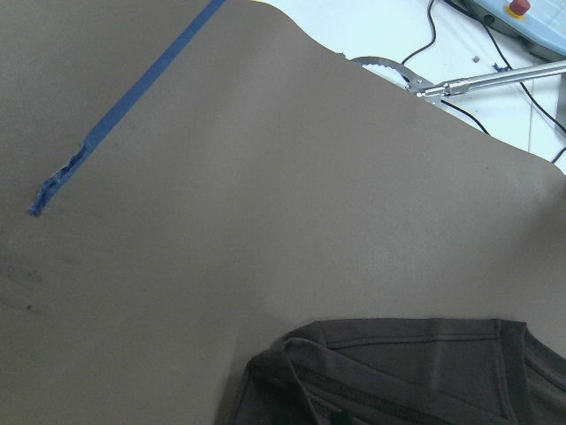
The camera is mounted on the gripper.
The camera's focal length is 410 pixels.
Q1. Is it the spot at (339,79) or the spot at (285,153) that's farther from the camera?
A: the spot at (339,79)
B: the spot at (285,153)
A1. A

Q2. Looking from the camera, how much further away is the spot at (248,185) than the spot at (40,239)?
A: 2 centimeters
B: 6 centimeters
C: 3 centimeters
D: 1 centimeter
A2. B

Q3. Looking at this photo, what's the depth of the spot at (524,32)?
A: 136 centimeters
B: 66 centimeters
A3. B

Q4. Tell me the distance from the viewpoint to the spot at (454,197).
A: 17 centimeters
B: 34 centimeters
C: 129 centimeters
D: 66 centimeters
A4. B

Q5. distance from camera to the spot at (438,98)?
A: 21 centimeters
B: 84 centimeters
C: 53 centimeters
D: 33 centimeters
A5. C

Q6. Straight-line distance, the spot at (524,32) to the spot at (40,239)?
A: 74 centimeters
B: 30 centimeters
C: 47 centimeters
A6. A

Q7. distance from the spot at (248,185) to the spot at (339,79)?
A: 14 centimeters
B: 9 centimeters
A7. A

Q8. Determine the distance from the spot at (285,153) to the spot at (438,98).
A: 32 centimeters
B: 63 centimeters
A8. A

